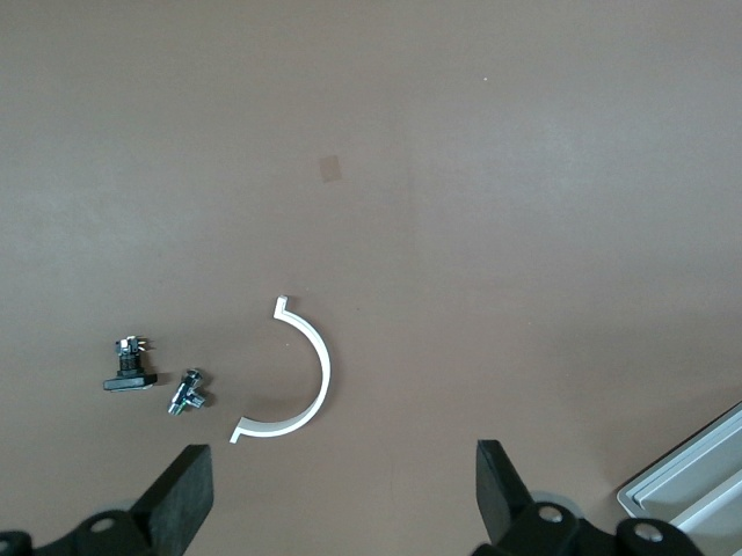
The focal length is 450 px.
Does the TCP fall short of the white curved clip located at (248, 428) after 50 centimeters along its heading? No
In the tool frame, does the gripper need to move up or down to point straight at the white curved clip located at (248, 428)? Down
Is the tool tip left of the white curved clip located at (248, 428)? No
